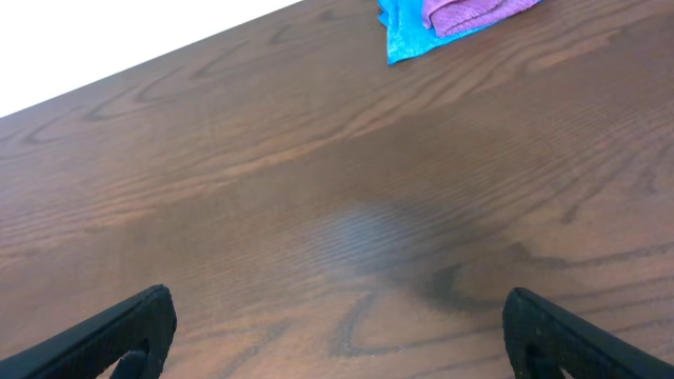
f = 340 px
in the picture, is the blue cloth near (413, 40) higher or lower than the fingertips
Higher
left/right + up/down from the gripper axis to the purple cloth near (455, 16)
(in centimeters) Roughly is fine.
Right: 15 cm and up: 9 cm
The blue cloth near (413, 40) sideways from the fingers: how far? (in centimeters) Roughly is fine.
Right: 10 cm
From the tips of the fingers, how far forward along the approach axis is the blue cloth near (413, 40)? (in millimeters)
About 419 mm
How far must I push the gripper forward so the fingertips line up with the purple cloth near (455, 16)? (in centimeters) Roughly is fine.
About 41 cm
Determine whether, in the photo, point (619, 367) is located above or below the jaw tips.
Below
